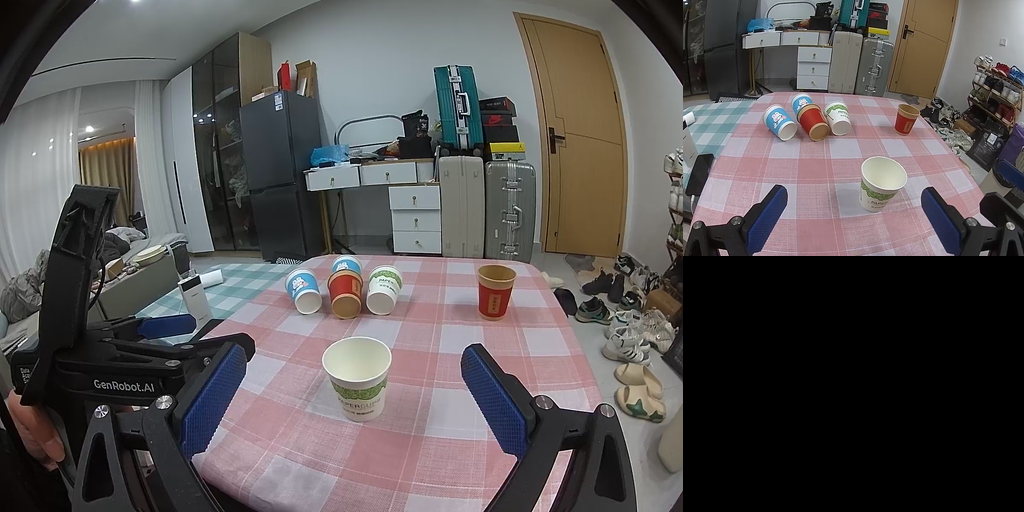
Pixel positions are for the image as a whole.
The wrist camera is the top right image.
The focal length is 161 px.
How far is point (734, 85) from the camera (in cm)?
147.4
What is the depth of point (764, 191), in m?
0.278
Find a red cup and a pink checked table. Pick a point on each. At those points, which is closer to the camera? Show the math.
Red cup: at (906, 119), depth ≈ 48.0 cm
Pink checked table: at (816, 164), depth ≈ 36.6 cm
Comparison: 36.6 < 48.0
Closer to the camera: pink checked table
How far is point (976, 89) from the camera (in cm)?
151.5
